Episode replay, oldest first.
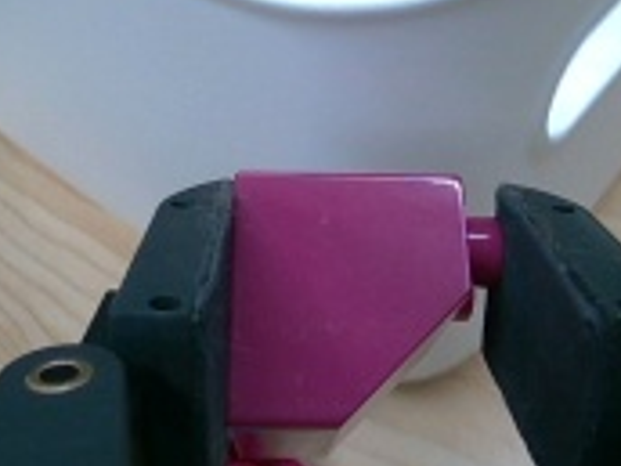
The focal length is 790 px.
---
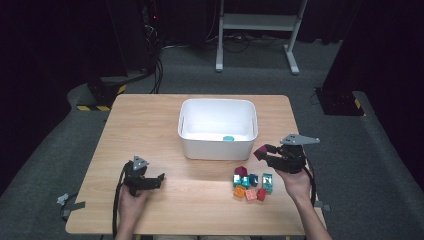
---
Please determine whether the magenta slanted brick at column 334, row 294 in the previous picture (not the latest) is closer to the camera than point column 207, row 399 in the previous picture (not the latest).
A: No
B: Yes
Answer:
A
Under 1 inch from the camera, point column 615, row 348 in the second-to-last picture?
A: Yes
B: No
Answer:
B
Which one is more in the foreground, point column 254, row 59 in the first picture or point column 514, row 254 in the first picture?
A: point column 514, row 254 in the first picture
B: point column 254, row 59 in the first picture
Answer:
A
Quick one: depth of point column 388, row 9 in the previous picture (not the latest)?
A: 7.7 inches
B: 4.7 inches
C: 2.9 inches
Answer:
B
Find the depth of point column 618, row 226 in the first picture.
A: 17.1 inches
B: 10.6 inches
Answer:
B
